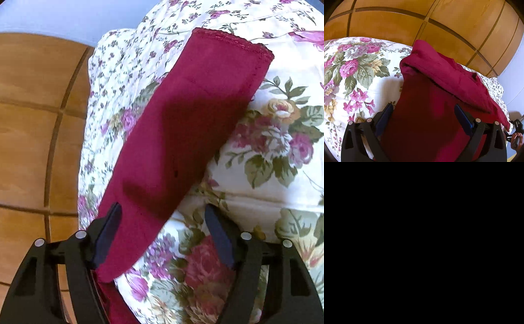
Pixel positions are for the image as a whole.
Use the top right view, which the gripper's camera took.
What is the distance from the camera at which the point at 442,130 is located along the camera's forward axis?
4.09 inches

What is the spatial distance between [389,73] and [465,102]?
186 mm

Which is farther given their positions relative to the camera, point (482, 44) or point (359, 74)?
point (482, 44)

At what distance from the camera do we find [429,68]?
0.139 m

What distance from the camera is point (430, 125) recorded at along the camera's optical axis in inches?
4.08

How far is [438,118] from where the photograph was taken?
0.117 m

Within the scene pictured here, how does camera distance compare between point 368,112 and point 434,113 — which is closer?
point 368,112

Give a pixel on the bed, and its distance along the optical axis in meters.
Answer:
[365,79], 0.108 meters

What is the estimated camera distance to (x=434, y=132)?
0.323ft

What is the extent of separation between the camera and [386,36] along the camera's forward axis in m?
0.272

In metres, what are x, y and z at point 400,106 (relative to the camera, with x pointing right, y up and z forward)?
(-0.035, -0.036, 0.107)

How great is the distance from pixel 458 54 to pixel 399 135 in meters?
0.470

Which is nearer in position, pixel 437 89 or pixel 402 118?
pixel 402 118

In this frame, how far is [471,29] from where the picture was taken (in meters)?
0.283

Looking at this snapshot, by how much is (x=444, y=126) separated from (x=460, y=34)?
41.4 cm

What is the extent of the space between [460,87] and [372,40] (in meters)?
0.343

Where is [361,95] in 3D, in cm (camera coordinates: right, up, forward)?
(-9.9, -2.0, 9.0)

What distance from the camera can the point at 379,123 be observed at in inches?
2.60
